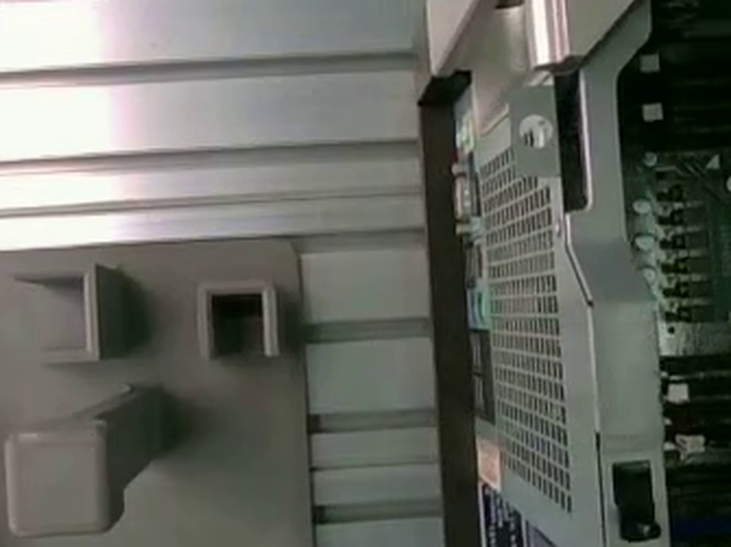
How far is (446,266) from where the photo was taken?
36.8 centimetres

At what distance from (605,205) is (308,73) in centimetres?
19.0

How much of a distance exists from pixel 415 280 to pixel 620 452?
0.179 meters

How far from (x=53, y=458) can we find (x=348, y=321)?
174 millimetres

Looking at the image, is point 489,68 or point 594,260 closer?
point 594,260

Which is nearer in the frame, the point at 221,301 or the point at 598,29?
the point at 598,29

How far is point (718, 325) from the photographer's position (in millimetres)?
374

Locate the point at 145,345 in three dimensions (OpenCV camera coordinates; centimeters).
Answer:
(-9.5, 3.1, 36.9)

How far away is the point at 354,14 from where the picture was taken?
389 mm

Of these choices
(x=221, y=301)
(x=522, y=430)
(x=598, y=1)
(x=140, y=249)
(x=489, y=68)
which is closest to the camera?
(x=598, y=1)

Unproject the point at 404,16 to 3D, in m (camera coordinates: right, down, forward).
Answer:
(0.017, -0.115, 0.390)

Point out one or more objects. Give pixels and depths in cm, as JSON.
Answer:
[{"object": "grey tray", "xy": [210, 497], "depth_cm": 36.8}]

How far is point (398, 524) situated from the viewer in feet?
1.245

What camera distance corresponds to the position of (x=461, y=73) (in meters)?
0.331

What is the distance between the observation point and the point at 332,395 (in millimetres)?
380

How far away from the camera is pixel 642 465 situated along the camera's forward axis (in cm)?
21.7

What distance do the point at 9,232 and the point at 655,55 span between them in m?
0.283

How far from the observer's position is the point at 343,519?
0.379m
